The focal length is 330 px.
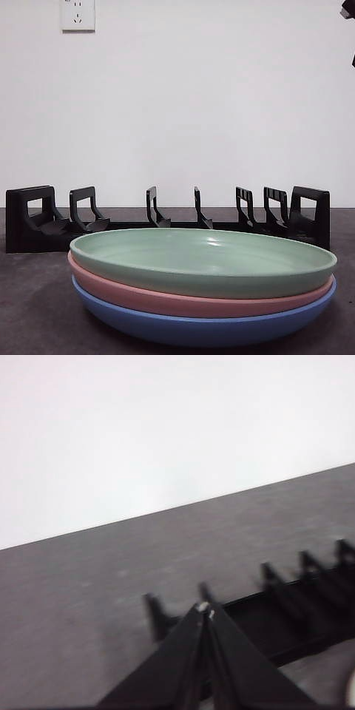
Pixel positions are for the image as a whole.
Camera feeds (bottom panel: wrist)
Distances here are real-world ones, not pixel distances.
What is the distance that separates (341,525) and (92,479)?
0.52 metres

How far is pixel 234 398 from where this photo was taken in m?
0.72

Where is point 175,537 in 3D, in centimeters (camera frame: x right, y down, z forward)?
(-0.4, 1.0, 69.3)

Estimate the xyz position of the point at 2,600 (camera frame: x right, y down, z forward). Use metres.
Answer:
(-0.292, 0.114, 0.594)

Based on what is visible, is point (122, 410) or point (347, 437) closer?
point (122, 410)

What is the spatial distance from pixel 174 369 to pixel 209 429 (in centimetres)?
14.2

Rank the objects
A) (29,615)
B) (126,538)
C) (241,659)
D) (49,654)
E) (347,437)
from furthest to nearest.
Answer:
(347,437) > (126,538) > (29,615) > (49,654) > (241,659)

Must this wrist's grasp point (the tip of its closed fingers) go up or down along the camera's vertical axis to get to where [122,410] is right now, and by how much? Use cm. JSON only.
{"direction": "up", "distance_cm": 26.9}

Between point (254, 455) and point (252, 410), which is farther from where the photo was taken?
point (254, 455)

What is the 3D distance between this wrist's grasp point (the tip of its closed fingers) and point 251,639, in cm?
35.0

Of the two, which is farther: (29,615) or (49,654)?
(29,615)

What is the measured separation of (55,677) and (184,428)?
1.709 ft

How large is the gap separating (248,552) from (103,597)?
0.27 m

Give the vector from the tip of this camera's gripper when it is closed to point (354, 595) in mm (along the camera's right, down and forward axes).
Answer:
(210, 50, 284)

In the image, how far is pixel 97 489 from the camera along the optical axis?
2.404ft

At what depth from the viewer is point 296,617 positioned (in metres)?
0.42

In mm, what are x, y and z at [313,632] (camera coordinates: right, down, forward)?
(167, 123, 400)

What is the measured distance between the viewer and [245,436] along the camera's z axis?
77.0 cm

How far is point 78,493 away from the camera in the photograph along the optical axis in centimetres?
72.6

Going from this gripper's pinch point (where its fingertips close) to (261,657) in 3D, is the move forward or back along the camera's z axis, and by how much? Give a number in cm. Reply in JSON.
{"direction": "back", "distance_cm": 4.0}

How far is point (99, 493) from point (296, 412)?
0.49 meters

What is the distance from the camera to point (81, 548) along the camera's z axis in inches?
27.61

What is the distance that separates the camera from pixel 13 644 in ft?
1.66

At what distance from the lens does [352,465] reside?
0.89 meters

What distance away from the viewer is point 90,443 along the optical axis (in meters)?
0.68

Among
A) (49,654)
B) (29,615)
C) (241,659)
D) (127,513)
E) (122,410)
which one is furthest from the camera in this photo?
(127,513)

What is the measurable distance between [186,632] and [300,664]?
368mm
